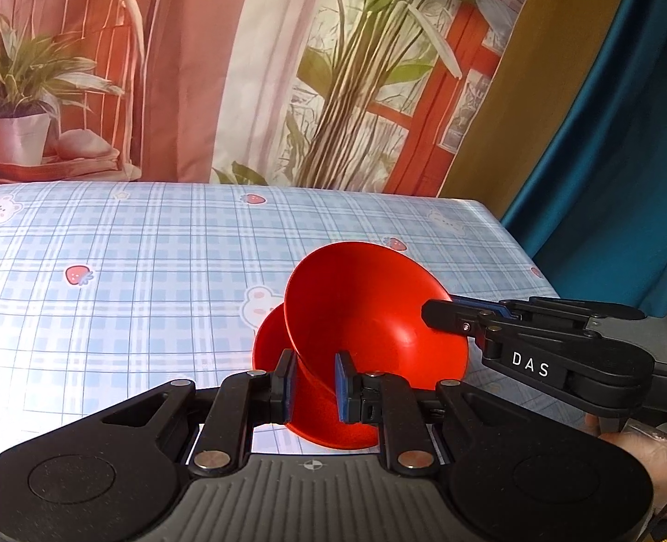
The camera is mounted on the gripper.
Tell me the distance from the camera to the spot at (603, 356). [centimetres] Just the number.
11
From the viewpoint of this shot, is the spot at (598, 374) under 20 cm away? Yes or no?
yes
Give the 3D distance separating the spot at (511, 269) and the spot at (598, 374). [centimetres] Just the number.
43
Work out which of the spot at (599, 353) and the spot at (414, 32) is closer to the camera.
spot at (599, 353)
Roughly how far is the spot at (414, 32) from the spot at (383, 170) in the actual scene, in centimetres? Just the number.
24
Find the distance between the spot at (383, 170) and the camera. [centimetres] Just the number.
56
